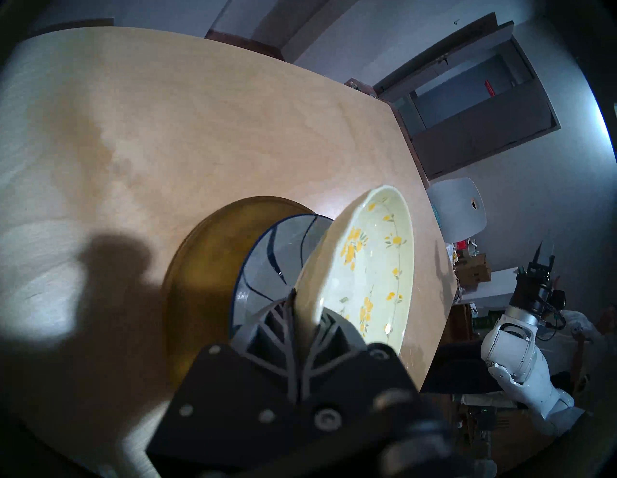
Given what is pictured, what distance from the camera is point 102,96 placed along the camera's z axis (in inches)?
6.09

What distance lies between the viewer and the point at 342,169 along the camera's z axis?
376 mm

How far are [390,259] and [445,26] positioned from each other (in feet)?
11.252

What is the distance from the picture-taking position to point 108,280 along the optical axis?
0.138 meters

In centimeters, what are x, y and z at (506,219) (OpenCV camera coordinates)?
(316.0, -27.6, 320.0)

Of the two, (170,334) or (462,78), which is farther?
(462,78)

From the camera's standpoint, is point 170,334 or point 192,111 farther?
point 192,111

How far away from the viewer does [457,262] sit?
10.887 feet

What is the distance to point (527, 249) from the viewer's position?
3094 millimetres

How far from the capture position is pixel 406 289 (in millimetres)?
214

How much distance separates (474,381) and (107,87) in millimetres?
1949

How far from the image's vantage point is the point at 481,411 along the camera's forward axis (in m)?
2.444

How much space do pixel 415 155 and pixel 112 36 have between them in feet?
13.860

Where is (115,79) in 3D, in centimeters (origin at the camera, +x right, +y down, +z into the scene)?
(-16.2, -13.6, 16.4)

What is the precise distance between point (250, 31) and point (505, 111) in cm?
349.0

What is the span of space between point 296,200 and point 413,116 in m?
5.471

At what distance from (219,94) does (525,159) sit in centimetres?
430.4

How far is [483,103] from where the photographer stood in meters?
2.874

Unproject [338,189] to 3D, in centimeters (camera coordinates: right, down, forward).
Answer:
(5.5, -7.1, 35.2)

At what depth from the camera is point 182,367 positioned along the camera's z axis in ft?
0.462

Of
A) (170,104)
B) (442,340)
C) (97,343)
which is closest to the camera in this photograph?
(97,343)

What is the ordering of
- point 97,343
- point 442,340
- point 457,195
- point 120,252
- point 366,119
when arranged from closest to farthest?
point 97,343, point 120,252, point 366,119, point 457,195, point 442,340

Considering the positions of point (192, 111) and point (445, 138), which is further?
point (445, 138)
